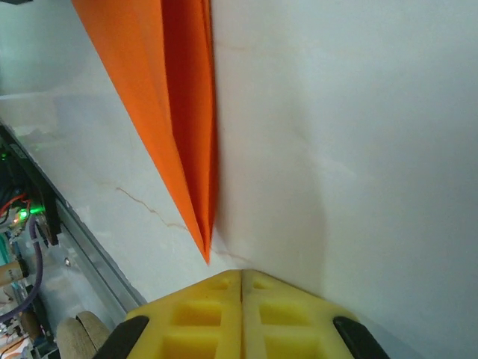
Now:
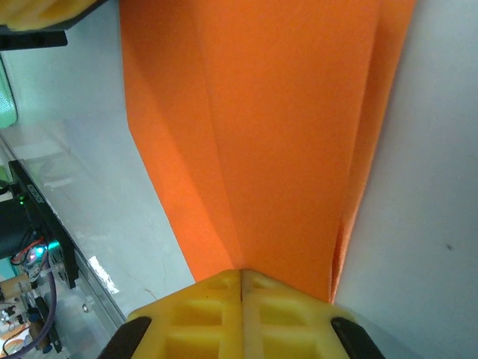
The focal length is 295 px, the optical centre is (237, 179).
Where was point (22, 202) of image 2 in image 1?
[3, 158]
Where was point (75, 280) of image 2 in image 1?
[58, 235]
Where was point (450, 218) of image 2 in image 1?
out of view
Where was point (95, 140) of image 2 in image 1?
[61, 25]
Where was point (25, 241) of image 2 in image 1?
[6, 198]
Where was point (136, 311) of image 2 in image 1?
on the gripper
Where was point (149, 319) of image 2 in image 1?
on the gripper
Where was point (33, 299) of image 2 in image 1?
[25, 289]
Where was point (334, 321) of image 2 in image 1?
on the gripper
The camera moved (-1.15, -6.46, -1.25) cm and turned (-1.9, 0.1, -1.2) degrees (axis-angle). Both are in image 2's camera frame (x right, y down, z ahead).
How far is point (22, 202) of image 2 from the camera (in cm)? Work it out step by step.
Same point in image 1: (3, 158)
Lens distortion: small
Corrected for the turn = (3, 158) rotated by (1.9, -0.1, 1.2) degrees = (2, 143)
Disparity in y = 143 - 202 = -59 px
Pixels from centre = 143 - 179 = -36 px
Depth = (focal length × move down - pixels from centre × move ahead) / disparity = (295 × (-6.46) - (-36) × (-1.25)) / (-59) = (-1905.7 - 45) / (-59) = -1950.7 / (-59) = 33.1 cm
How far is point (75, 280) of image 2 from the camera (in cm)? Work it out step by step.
Same point in image 1: (58, 235)
Lens distortion: small
Corrected for the turn = (58, 235) rotated by (1.9, -0.1, 1.2) degrees = (57, 221)
Disparity in y = 221 - 280 = -59 px
Pixels from centre = 221 - 179 = 42 px
Depth = (focal length × move down - pixels from centre × move ahead) / disparity = (295 × (-6.46) - 42 × (-1.25)) / (-59) = (-1905.7 - (-52.5)) / (-59) = -1853.2 / (-59) = 31.4 cm
